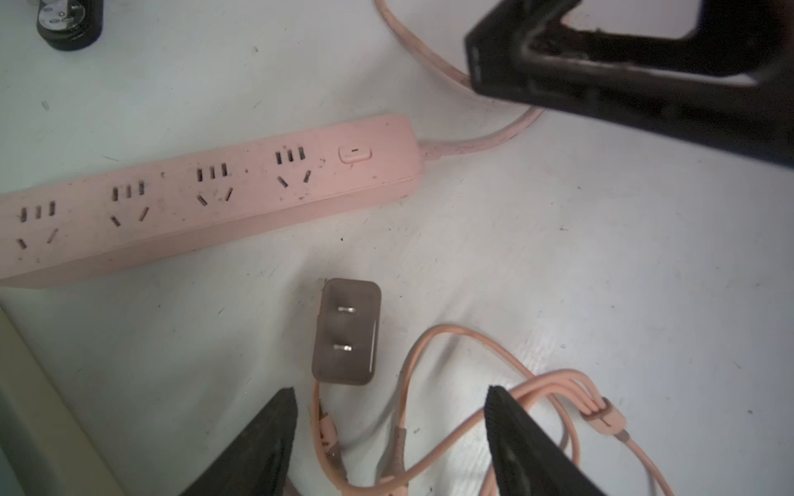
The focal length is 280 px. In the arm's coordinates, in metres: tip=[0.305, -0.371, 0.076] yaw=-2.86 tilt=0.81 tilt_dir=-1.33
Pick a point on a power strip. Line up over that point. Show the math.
Power strip: at (92, 226)
Spot straight below the gripper: (387, 381)
Offset right in the picture ≈ -0.151 m
Offset up in the picture ≈ 0.071 m
Picture right, in the arm's axes = (cos(yaw), sin(yaw)) = (cos(-2.86), sin(-2.86)) = (-0.961, -0.278)
Picture up, in the arm's axes = (-sin(yaw), cos(yaw)) = (0.278, -0.961)
Move = offset right · picture right + offset up · picture up = -0.151 · (-0.961, -0.278) + 0.071 · (0.278, -0.961) = (0.165, -0.026) m
New position = tip + move = (0.305, -0.371) + (0.165, -0.026) = (0.470, -0.397) m
Distance to move = √(0.165² + (-0.026)²) = 0.167 m
Lined up before the move (within 0.02 m)? 0.167 ≥ 0.02, so no
